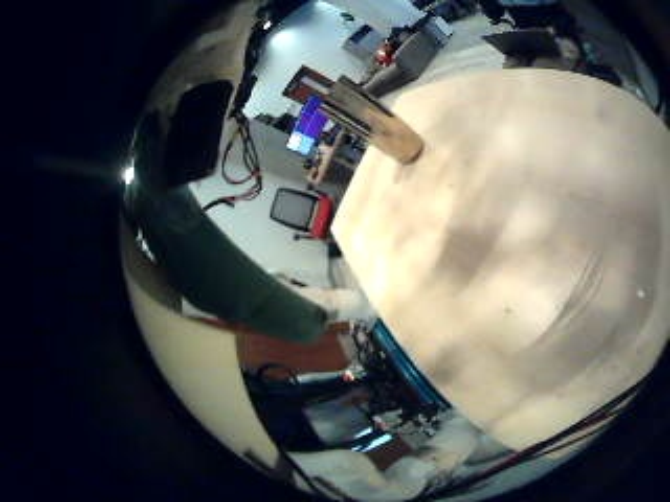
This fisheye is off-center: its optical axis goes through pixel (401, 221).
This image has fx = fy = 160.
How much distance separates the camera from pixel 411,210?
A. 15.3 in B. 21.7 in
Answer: A
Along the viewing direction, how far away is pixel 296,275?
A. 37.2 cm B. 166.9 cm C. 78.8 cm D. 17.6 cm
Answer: B
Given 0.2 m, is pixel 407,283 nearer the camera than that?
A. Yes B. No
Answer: B
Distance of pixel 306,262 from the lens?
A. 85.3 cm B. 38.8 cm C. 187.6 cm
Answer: C
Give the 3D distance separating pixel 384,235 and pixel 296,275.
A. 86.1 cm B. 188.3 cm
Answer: B
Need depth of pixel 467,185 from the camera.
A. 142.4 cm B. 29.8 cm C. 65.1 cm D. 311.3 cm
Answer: B
